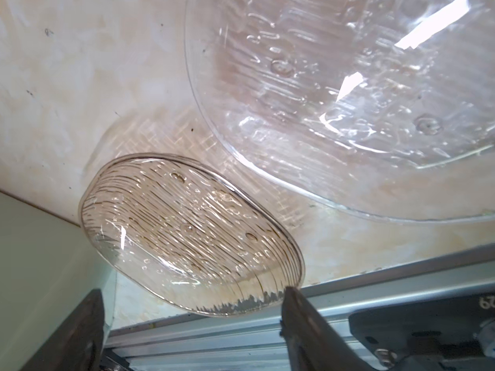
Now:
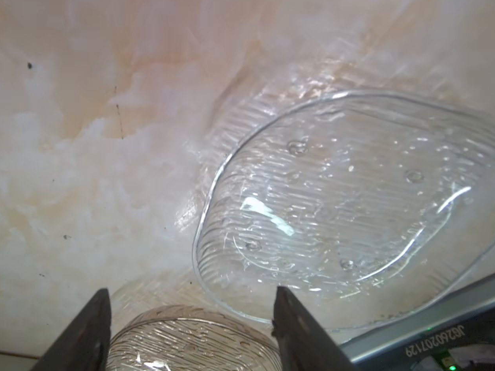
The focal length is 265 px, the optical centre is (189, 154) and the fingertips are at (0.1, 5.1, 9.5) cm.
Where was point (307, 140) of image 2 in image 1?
out of view
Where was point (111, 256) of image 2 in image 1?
[98, 71]
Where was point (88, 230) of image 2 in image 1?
[71, 21]
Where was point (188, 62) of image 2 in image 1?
out of view
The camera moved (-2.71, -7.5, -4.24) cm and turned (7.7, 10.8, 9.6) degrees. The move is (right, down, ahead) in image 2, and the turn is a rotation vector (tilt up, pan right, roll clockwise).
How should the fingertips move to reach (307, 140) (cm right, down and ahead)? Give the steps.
Match in image 1: out of view, so can't triangulate
Depth by eye: about 13.1 cm
Right of the camera = (x - centre x) * depth / focal length = (307 - 189) * 13.1 / 265 = 5.8 cm
Down from the camera = (y - centre y) * depth / focal length = (140 - 154) * 13.1 / 265 = -0.7 cm
Offset = (right, down, depth) - fingertips = (5.8, -0.7, 13.1) - (0.1, 5.1, 9.5) = (5.7, -5.8, 3.6) cm
Would closing now pinch that exact spot? no
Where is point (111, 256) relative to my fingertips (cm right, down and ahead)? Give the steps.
Match in image 1: (98, 71)
Lens distortion: small, but non-square pixels can throw off triangulation
Depth by eye: about 17.5 cm
Right of the camera: about -5.2 cm
Down from the camera: about 6.3 cm
Offset = (right, down, depth) - fingertips = (-5.2, 6.3, 17.5) - (0.1, 5.1, 9.5) = (-5.3, 1.2, 8.0) cm
Would closing now pinch that exact spot? no
